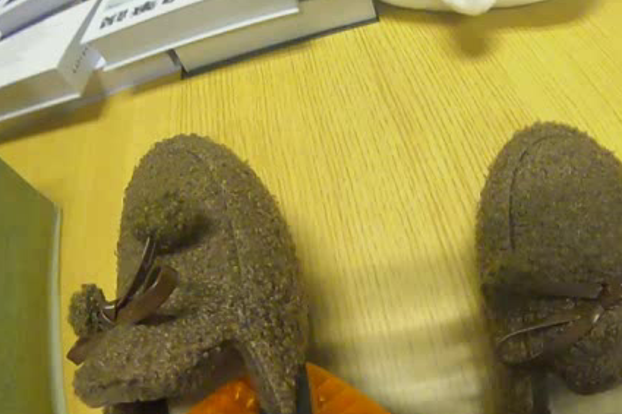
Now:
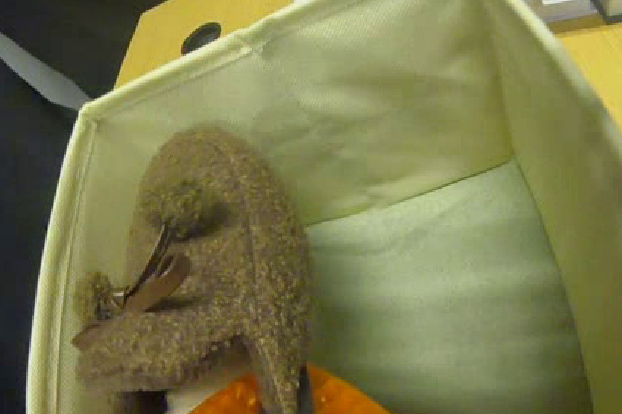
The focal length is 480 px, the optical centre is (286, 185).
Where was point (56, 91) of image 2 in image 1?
out of view
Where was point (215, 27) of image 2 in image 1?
out of view
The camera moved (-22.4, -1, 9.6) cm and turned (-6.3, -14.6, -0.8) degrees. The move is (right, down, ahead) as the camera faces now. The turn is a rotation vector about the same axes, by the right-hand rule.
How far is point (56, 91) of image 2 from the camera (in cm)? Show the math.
In image 1: out of view, so can't triangulate
Depth ≈ 81.7 cm
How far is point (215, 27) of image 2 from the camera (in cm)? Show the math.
In image 1: out of view, so can't triangulate
Depth ≈ 52.9 cm
